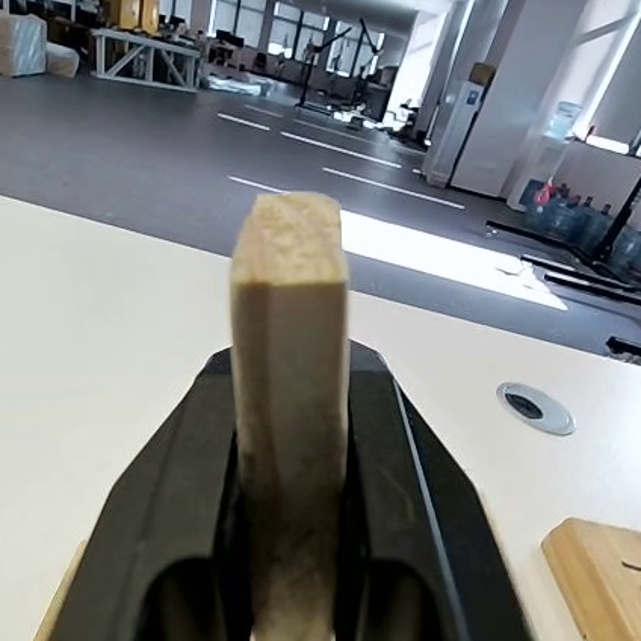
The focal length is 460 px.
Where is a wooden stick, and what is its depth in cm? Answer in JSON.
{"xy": [289, 368], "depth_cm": 5.6}
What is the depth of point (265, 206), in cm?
6.7
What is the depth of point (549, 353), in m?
0.46
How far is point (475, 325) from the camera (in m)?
0.47
